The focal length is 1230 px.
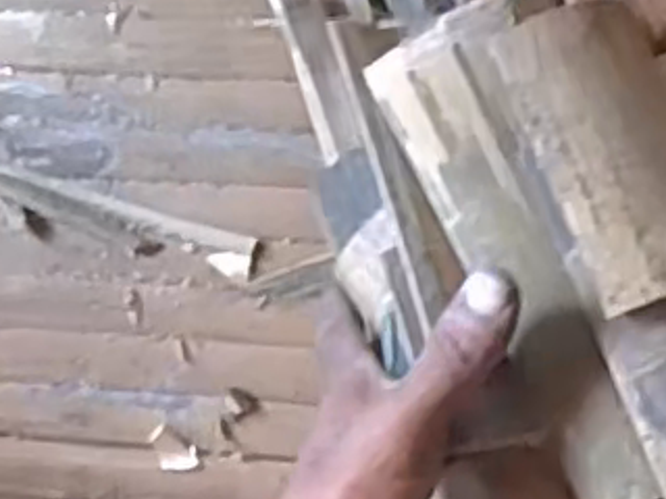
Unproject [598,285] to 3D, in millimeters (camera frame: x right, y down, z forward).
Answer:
(86, 12, 396)

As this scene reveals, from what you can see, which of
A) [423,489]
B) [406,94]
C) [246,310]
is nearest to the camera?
[423,489]

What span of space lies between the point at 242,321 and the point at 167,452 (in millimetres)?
67

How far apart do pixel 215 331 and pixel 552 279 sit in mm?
187

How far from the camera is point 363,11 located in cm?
53.2

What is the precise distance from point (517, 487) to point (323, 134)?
0.549ft

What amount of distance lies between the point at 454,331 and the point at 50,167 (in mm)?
251

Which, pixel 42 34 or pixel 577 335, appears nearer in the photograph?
pixel 577 335

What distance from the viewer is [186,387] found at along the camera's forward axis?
54.9 centimetres

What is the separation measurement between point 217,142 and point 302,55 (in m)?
0.060

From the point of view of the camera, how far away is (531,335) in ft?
1.360

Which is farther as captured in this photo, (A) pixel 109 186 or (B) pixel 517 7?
(A) pixel 109 186

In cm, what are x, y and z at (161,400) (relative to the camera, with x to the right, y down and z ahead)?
(-7.6, 6.7, 55.1)

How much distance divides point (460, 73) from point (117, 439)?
0.784 ft

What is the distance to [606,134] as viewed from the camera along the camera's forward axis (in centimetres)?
40.5

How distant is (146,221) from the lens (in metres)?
0.555

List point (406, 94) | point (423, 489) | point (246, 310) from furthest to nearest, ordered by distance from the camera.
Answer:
point (246, 310), point (406, 94), point (423, 489)

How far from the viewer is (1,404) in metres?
0.564

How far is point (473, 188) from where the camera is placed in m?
0.424

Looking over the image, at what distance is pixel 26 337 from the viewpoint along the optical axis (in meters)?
0.563

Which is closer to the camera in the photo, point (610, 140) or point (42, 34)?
point (610, 140)

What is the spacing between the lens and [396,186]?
42.9 cm

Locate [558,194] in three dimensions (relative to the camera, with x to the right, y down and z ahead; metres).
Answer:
(0.075, -0.018, 0.404)
